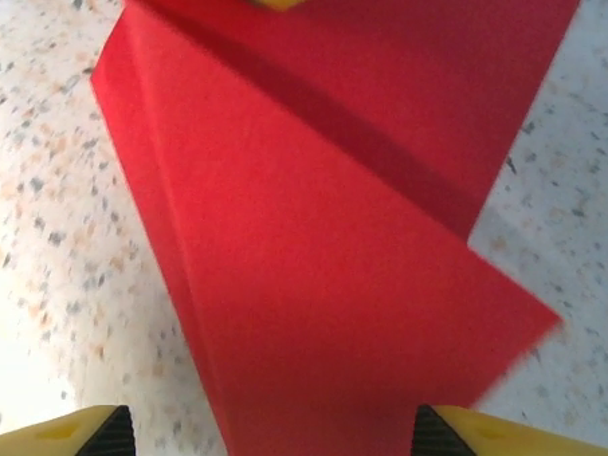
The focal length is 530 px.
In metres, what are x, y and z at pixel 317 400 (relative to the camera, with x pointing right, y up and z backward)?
(0.003, -0.036, -0.111)

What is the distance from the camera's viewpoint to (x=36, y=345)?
4.42 inches

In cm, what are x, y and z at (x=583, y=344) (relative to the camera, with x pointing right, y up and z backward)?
(6.9, -2.9, -13.5)

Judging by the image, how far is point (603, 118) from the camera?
135 millimetres

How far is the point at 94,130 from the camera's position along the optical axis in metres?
0.114

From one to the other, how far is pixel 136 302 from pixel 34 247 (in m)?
0.026

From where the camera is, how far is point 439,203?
124mm

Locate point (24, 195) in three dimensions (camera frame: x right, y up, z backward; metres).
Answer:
(-0.062, 0.007, -0.112)

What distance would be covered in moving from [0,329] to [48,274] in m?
0.016

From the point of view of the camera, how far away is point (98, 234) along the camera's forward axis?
0.376ft

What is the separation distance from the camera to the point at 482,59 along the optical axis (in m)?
0.125

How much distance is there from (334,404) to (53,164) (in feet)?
0.265

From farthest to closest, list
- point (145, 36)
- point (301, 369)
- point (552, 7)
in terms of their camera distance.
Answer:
1. point (552, 7)
2. point (301, 369)
3. point (145, 36)

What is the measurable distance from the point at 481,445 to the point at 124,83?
0.306 feet

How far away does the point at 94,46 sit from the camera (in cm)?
11.4

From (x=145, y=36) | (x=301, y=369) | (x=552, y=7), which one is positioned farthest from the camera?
(x=552, y=7)

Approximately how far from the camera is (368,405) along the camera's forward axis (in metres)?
0.114

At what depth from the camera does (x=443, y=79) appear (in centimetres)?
12.1

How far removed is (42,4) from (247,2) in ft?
0.192

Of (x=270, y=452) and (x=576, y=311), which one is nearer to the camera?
(x=270, y=452)

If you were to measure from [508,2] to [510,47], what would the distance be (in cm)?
1.0

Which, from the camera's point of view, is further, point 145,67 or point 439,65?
point 439,65
